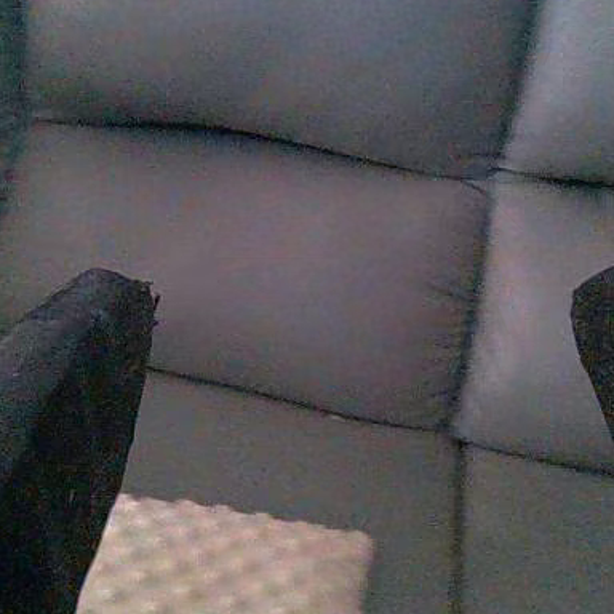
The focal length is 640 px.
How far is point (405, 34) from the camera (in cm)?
60.1
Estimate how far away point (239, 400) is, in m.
0.66
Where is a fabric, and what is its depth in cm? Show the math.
Pixel: (325, 10)
Edges: (29, 23), (526, 23)
Apparent span = 526 − 29 = 497 px
Physical span ≈ 50.2 cm
Depth = focal length × physical span / apparent span = 640 × 50.2 / 497 = 64.6 cm
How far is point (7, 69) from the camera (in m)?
0.70
